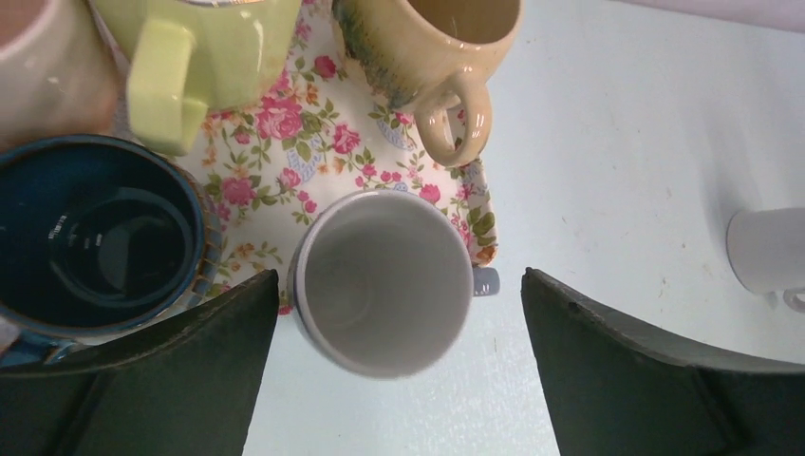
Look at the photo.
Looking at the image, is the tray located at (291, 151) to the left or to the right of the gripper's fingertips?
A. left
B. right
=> A. left
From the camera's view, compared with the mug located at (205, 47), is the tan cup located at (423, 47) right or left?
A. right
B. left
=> A. right
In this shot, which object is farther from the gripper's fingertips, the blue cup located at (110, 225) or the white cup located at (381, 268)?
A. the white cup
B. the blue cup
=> B. the blue cup
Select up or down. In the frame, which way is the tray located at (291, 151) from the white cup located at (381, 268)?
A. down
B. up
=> B. up
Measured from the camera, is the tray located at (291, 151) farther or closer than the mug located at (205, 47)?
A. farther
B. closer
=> A. farther
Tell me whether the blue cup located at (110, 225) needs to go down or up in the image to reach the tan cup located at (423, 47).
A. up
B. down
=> A. up
